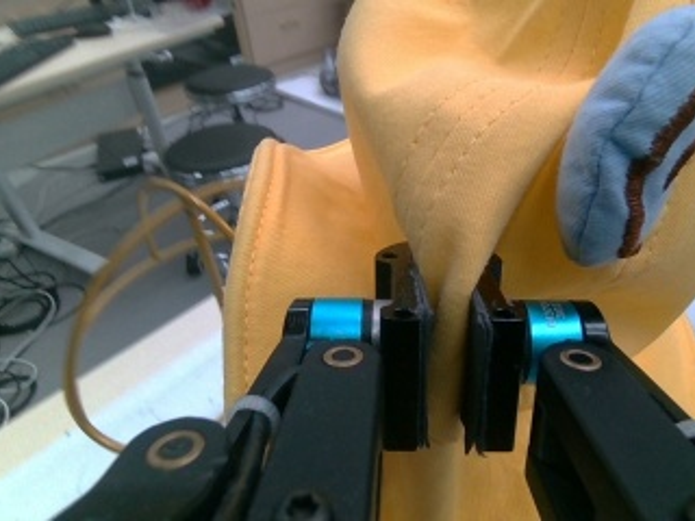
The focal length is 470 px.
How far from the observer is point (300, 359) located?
0.260ft

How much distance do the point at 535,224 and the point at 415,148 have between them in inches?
1.22

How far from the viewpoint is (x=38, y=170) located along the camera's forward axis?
219.3 centimetres

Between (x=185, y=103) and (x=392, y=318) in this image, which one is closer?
(x=392, y=318)

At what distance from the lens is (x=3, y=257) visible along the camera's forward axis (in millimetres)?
1671

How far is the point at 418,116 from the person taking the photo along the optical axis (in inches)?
4.02

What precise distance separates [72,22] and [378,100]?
5.810 ft

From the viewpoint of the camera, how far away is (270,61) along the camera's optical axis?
2822mm

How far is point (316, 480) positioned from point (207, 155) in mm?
1324

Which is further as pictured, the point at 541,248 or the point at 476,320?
the point at 541,248

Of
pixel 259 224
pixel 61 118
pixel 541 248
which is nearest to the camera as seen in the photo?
pixel 541 248

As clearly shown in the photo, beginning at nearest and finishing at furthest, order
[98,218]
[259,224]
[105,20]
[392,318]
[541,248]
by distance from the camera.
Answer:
[392,318] → [541,248] → [259,224] → [105,20] → [98,218]

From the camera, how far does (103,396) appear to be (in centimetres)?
45.7

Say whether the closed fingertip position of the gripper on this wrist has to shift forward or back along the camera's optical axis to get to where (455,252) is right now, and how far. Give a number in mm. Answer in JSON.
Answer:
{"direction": "back", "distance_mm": 19}

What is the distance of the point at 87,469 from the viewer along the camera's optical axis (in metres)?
0.390

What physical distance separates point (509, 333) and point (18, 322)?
5.498 ft

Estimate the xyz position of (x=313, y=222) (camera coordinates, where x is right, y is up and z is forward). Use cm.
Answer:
(-1.1, 1.3, 16.3)

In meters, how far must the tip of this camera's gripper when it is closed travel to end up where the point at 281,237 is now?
0.058

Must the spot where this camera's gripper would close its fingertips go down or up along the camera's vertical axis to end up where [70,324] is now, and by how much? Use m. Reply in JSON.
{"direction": "down", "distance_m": 0.178}

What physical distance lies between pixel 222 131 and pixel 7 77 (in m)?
0.490

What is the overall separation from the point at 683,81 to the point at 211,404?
1.385 ft

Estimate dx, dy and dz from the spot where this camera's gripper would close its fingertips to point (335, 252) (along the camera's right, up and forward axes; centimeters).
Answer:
(-2.3, 1.0, 4.6)

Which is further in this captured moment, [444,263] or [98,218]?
[98,218]

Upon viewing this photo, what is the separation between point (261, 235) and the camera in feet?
0.491

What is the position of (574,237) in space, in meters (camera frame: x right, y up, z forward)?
(0.044, 0.004, 0.088)

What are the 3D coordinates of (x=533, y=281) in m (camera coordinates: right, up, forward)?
(0.046, -0.005, 0.112)

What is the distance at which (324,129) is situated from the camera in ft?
7.776
